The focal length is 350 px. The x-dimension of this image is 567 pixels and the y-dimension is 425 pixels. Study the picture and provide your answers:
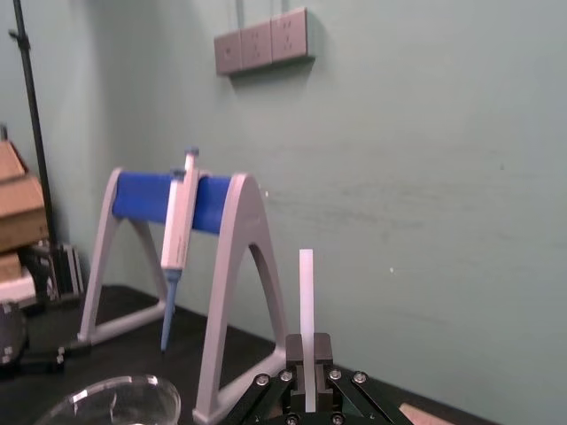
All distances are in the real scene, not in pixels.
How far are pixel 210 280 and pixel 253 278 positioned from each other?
171 mm

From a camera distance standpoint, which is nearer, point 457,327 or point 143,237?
point 143,237

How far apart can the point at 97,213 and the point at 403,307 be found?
123.1cm

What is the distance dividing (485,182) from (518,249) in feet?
0.40

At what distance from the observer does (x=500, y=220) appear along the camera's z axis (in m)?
0.57

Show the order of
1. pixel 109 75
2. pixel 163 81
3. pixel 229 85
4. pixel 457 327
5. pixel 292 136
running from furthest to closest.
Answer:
pixel 109 75 → pixel 163 81 → pixel 229 85 → pixel 292 136 → pixel 457 327

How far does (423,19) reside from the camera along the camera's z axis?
0.59 metres

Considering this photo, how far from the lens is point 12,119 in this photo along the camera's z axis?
1.76 metres

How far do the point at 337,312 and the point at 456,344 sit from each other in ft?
0.81

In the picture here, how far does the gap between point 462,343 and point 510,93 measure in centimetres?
43.9

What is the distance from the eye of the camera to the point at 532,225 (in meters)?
0.55

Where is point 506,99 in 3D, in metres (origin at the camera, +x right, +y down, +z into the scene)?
(0.342, -0.185, 0.540)

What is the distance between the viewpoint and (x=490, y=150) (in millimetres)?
564

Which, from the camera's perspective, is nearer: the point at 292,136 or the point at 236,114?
the point at 292,136

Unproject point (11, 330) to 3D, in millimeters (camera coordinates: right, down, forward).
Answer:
(-273, 112, 343)

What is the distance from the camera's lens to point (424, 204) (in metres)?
0.64

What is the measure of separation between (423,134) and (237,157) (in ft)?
1.50

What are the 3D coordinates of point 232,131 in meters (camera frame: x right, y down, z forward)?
(-0.138, -0.220, 0.886)

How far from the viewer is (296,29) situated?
2.259ft

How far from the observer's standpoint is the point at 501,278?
58.5 cm

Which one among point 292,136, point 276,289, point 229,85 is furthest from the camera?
point 229,85

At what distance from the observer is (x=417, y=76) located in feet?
2.00

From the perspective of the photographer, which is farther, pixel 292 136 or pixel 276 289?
pixel 292 136
